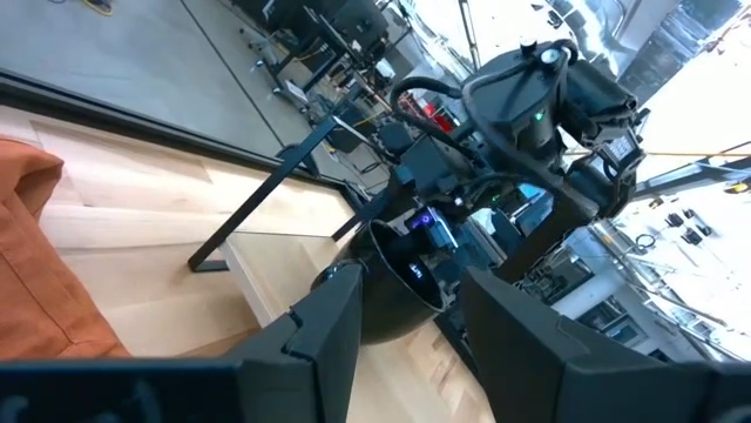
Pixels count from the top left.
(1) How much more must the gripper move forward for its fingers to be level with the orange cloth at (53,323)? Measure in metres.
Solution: ~0.065 m
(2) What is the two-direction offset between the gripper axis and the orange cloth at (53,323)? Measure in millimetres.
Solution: left by 178 mm, then down by 63 mm
